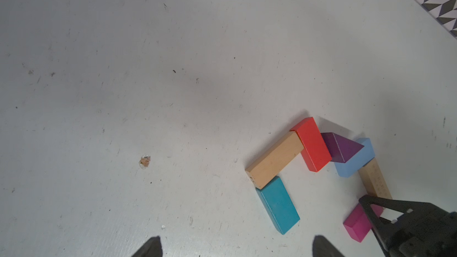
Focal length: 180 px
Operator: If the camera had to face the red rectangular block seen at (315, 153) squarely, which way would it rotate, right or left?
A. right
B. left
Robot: A
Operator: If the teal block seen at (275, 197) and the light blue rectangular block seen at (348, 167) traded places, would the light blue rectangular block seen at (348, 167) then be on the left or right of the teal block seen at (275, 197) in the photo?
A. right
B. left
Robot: B
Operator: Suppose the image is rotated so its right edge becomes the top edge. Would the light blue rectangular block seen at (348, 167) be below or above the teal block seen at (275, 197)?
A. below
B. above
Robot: B
